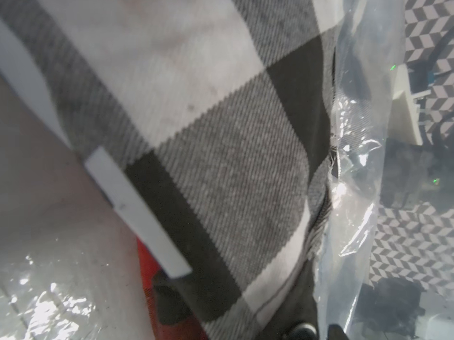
What direction, left or right, puts the gripper in line with the black-and-white checked shirt near (204, 130)?
=> Hmm, left.
Find the gripper-frame vertical offset from the pointing axis to the black-and-white checked shirt near (204, 130). Roughly is fine.
=> It's 72 mm up.
